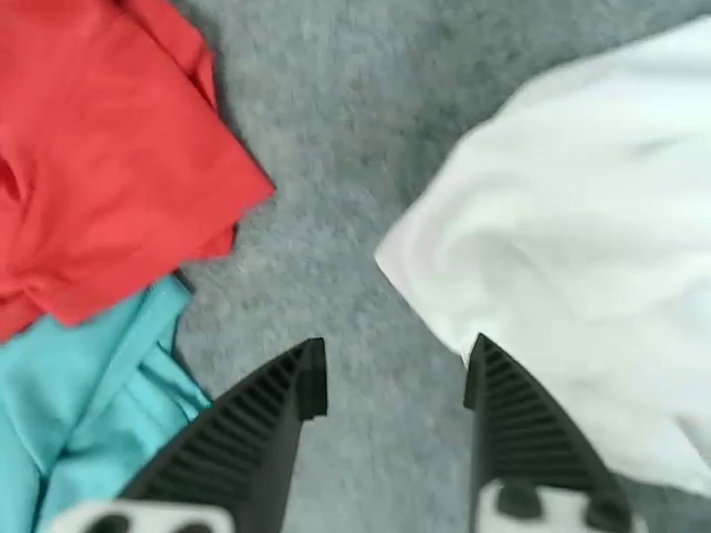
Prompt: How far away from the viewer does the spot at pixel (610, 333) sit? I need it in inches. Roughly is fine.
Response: 9 inches

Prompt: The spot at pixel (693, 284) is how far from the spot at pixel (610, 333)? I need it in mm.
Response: 41 millimetres

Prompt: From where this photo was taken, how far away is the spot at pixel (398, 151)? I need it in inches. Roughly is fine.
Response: 9 inches

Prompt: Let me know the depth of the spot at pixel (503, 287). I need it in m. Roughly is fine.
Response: 0.23 metres

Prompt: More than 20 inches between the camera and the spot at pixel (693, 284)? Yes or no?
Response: no

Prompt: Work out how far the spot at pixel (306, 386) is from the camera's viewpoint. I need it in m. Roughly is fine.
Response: 0.12 metres

